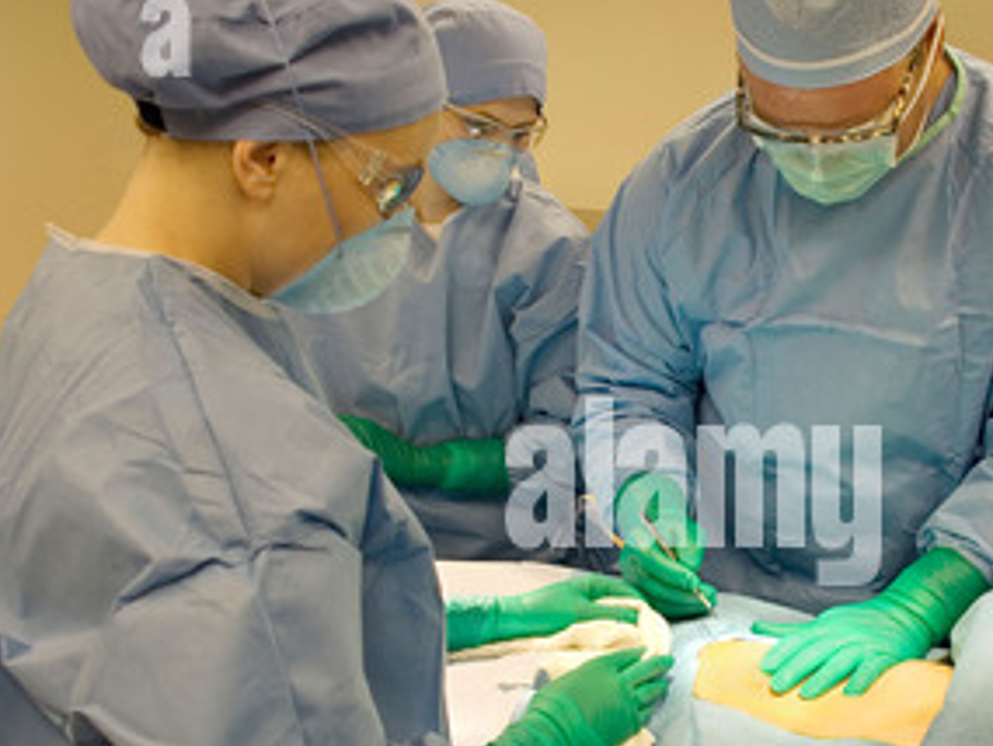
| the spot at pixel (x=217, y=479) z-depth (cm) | 107 |
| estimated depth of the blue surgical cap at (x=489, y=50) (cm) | 182 |
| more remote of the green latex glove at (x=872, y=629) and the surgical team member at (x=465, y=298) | surgical team member |
